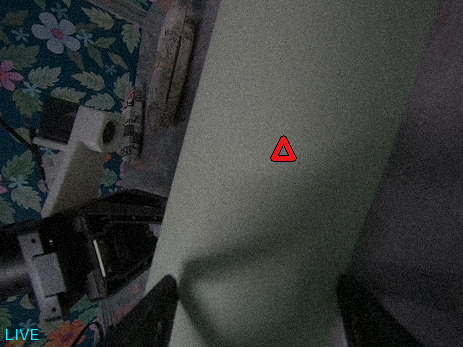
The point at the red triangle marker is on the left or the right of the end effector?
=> Right
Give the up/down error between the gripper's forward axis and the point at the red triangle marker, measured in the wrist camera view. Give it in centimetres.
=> 6.0 centimeters up
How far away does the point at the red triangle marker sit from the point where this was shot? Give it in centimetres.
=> About 7.6 centimeters
